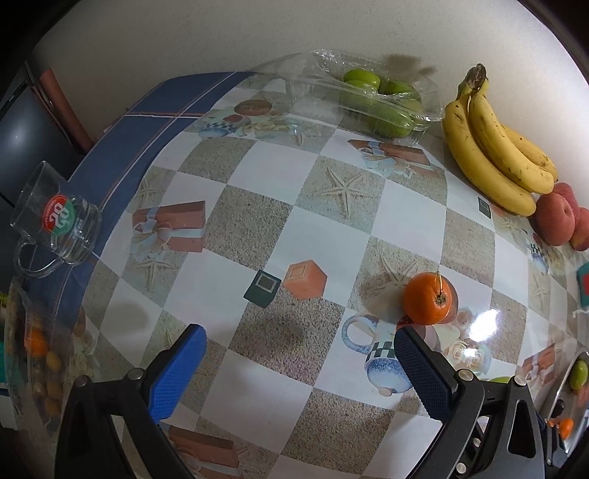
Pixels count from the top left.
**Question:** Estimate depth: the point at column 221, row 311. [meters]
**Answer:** Approximately 0.161 meters

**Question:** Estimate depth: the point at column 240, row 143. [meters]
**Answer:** Approximately 0.213 meters

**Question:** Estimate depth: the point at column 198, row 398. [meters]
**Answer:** Approximately 0.136 meters

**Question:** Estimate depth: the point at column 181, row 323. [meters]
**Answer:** Approximately 0.157 meters

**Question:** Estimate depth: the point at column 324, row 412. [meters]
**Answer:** Approximately 0.133 meters

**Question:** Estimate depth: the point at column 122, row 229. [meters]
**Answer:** Approximately 0.190 meters

